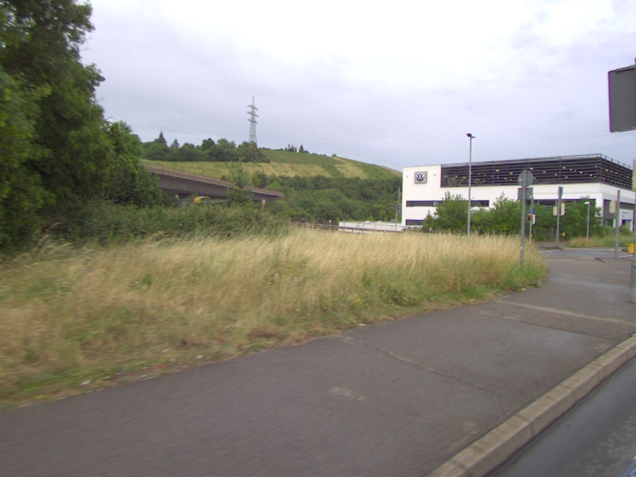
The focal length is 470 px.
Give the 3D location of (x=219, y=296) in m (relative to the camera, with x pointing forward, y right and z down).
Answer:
(6.82, -1.46, 0.82)

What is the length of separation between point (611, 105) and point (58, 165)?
14.4 meters

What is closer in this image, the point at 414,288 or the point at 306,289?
the point at 306,289

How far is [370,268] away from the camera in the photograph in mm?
8921

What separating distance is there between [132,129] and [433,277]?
28.6 meters

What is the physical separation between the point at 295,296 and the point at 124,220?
1027 centimetres

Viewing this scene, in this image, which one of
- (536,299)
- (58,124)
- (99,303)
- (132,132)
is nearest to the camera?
(99,303)

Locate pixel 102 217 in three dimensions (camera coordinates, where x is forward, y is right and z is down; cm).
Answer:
(1495, -719, -69)

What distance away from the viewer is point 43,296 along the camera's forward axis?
5575mm

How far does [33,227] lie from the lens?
40.3 feet

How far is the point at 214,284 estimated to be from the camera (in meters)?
7.06

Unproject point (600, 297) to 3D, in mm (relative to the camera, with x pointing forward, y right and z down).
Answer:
(10020, 5640, 1141)

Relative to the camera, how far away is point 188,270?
8374 millimetres

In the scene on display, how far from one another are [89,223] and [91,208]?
4.10 m

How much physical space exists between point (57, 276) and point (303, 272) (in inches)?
152

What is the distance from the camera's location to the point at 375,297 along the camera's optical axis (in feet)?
23.7

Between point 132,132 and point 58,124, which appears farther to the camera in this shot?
point 132,132

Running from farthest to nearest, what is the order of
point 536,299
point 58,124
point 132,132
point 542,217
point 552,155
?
point 552,155
point 542,217
point 132,132
point 58,124
point 536,299

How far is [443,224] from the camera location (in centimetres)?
5056

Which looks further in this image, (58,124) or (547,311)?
(58,124)

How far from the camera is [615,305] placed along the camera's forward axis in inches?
366

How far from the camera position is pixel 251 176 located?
35015mm

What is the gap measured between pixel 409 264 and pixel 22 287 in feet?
22.7
